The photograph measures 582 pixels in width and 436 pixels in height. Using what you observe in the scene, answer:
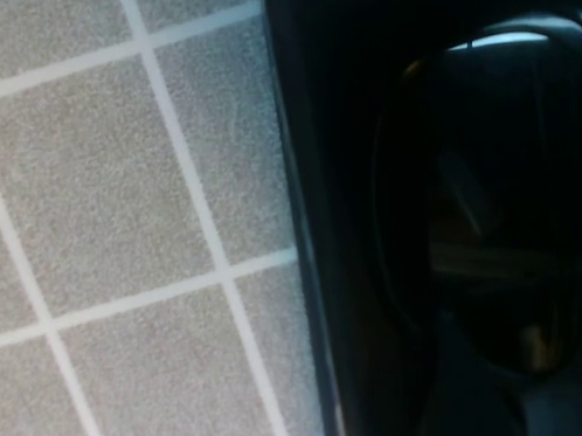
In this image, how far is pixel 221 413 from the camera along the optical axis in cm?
15.3

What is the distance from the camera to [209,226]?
0.144 meters

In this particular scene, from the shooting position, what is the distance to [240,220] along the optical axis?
144 mm

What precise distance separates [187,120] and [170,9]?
2.1 centimetres

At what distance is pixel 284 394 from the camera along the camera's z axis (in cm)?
15.2

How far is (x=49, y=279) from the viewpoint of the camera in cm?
14.6

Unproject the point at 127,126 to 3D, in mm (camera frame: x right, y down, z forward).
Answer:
(-32, -18, 140)

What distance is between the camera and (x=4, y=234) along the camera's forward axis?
144 millimetres

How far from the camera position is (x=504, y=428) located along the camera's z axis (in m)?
0.081

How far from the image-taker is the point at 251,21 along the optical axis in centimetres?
13.6

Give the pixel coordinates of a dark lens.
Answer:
(507, 181)

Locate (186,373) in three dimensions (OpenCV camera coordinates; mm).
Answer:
(-23, 34, 151)

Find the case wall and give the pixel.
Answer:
(300, 206)

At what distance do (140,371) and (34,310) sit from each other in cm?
2.6

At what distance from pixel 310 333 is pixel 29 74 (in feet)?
0.249

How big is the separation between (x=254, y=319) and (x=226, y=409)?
0.071 feet
